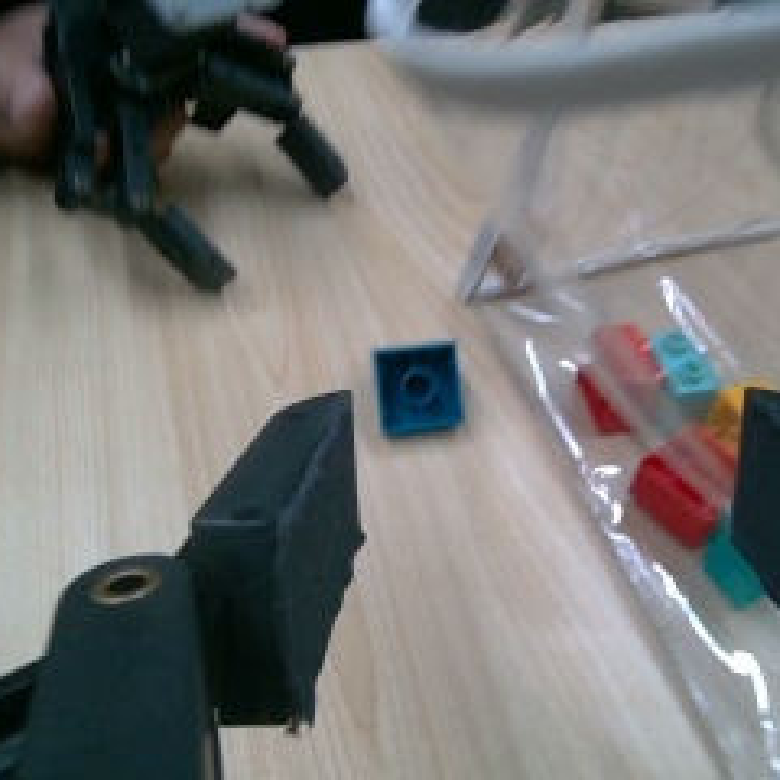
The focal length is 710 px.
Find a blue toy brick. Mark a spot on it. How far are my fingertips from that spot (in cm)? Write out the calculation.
Where the fingertips would meet: pixel (542, 432), depth: about 11.2 cm
Blue toy brick: pixel (417, 368), depth: about 26.8 cm
Forward = object depth - fingertip depth = 26.8 - 11.2 = 15.6 cm
Right of the fingertips: about -3.5 cm
Down from the fingertips: about -1.5 cm
Straight-line distance = sqrt(forward^2 + right^2 + down^2) = sqrt(15.6^2 + (-3.5)^2 + (-1.5)^2) = 16.1 cm
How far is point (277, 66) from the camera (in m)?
0.354
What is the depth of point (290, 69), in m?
0.359
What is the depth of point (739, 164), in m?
0.434
